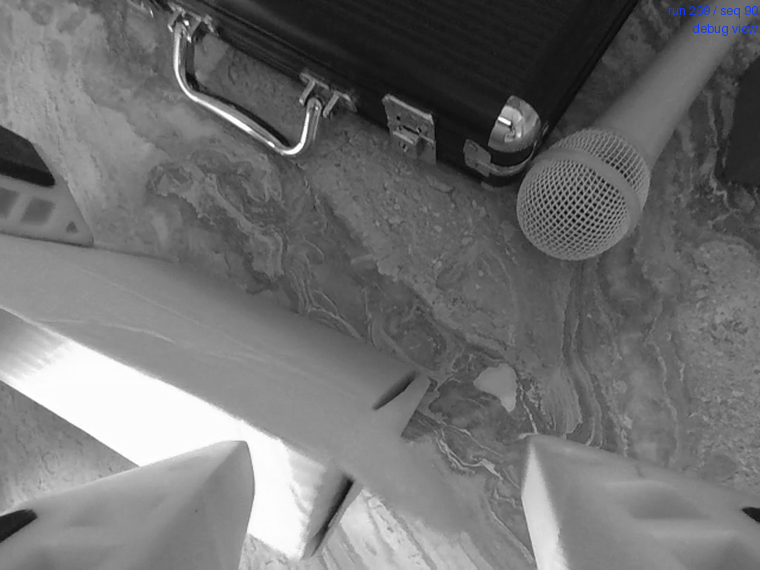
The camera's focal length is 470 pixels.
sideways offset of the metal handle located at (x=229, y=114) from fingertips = 8.6 cm left
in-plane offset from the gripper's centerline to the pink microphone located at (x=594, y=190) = 8.3 cm right / 2.8 cm up
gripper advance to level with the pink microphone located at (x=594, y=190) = 11.0 cm
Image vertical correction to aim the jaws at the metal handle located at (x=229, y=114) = up
